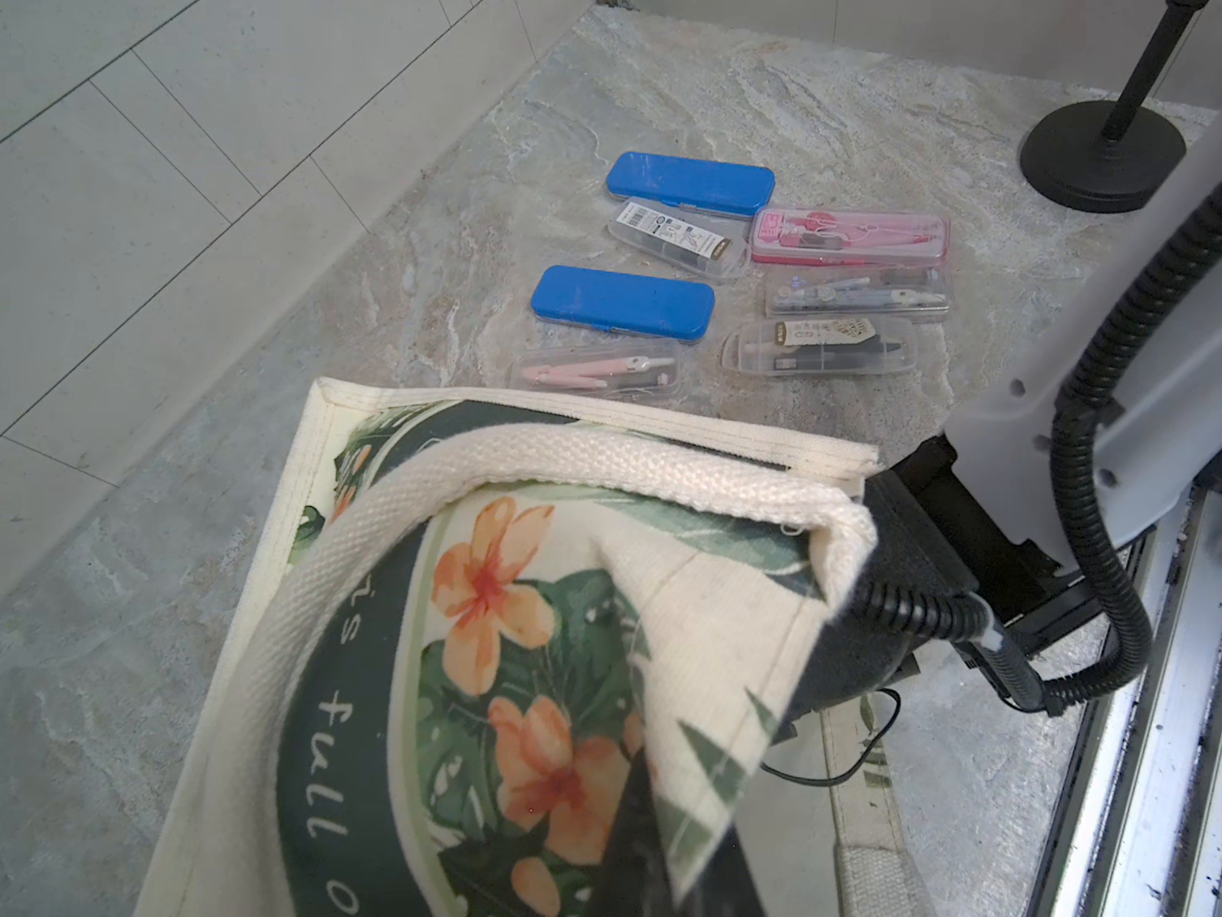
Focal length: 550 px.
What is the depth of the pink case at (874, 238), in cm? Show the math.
Physical size ~ 15.9 cm
Endpoints: (752, 234), (949, 242)
Apparent size = sqrt((949 - 752)**2 + (242 - 234)**2) = 197 px
Distance from the camera = focal length * physical size / apparent size = 550 * 15.9 / 197 = 44.4 cm
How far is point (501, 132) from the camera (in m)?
0.609
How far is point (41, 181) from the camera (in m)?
0.393
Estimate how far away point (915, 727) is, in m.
0.303
